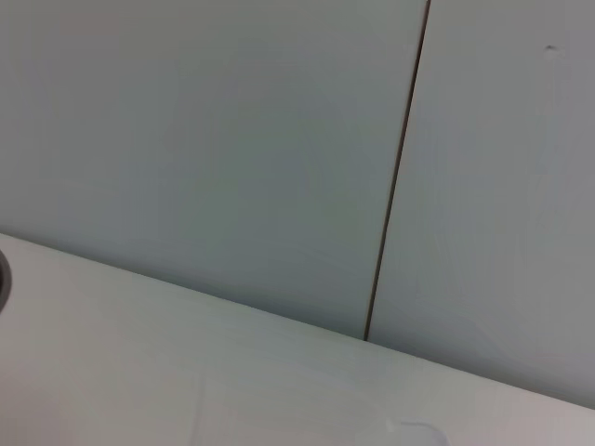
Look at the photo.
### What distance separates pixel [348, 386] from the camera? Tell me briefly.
13.6 inches, roughly.

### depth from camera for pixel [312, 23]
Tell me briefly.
14.6 inches from the camera.

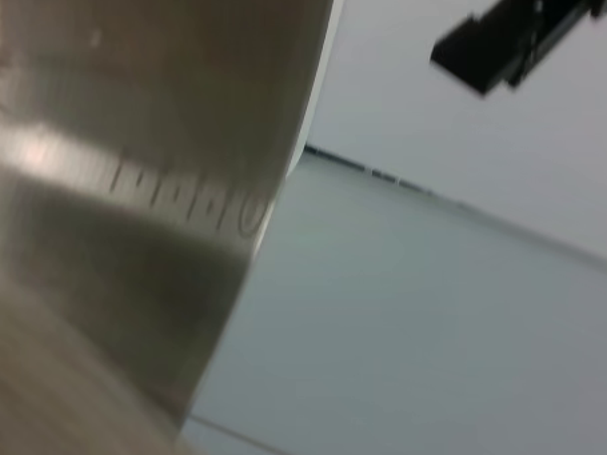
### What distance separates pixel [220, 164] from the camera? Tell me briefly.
9.6 inches, roughly.

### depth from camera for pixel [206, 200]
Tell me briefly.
9.7 inches from the camera.

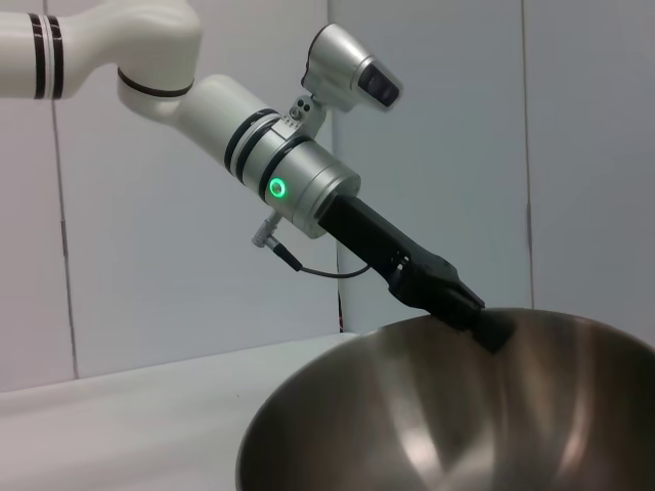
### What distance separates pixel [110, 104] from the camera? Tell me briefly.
32.7 inches, roughly.

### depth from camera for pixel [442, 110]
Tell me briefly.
31.1 inches from the camera.

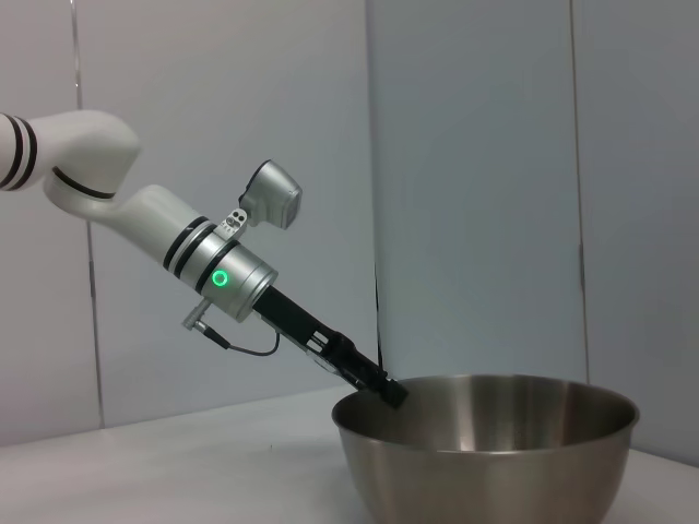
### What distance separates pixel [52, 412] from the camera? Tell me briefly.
31.7 inches, roughly.

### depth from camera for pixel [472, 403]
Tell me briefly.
22.7 inches from the camera.

